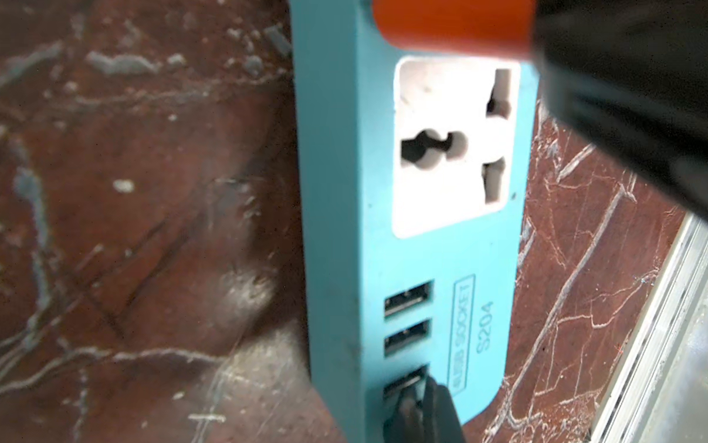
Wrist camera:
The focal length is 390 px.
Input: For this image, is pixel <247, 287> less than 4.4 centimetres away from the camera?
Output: No.
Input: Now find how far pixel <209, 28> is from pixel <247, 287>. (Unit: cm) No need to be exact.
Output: 6 centimetres.
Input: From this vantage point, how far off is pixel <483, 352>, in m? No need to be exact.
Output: 0.11 metres.
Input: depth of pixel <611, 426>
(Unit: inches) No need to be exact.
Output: 9 inches.
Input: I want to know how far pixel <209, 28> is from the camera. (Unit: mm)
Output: 89 millimetres.
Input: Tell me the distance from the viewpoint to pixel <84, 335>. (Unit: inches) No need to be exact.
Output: 4 inches.
